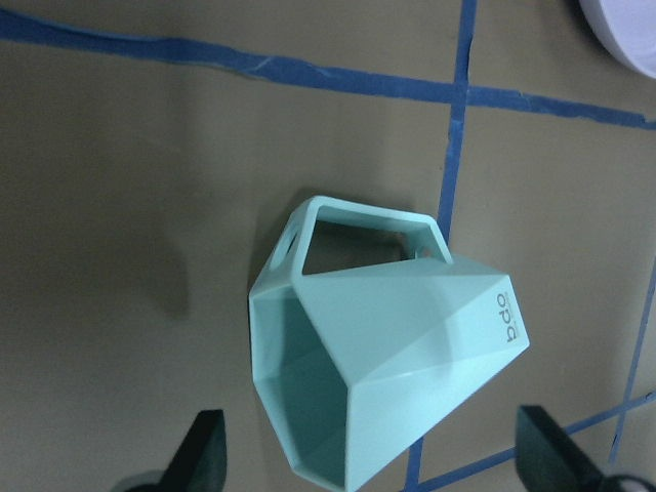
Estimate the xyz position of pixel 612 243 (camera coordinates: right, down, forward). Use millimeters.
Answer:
(204, -3, 344)

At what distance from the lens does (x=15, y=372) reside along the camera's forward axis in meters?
0.168

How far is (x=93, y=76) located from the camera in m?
0.160

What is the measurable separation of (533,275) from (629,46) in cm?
15.1

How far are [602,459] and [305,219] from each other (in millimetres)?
389

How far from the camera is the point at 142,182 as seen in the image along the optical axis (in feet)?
0.574

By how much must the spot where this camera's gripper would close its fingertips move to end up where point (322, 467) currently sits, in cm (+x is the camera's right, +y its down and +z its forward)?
(-1.6, 2.7, 2.3)

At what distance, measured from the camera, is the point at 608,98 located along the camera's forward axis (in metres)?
0.303

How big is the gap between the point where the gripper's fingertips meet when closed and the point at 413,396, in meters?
0.019

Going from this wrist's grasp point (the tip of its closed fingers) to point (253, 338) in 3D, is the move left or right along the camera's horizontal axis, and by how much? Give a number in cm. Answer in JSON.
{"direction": "left", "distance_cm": 4.7}

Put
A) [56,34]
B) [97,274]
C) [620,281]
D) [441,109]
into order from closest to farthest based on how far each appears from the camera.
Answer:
[56,34] → [97,274] → [441,109] → [620,281]

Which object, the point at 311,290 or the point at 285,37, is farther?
the point at 285,37

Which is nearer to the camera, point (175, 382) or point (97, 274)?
point (97, 274)

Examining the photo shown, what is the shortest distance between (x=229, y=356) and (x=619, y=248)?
0.979ft

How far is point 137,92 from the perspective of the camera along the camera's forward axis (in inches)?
6.59

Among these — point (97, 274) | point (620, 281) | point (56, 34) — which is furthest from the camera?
point (620, 281)

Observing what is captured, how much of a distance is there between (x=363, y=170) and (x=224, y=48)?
0.263 ft

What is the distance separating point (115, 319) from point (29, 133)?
71 millimetres

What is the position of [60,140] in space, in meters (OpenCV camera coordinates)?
(-0.090, -0.036, 0.159)

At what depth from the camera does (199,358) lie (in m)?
0.202

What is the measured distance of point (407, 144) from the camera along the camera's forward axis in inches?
9.12

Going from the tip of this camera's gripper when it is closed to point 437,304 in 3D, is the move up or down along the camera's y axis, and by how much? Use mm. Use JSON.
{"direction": "up", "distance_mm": 35}

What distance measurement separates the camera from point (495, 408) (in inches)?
12.50

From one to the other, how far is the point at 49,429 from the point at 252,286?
92 millimetres

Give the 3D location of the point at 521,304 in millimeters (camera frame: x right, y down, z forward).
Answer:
(123, 37, 306)

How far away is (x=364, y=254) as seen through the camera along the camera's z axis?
0.764 ft
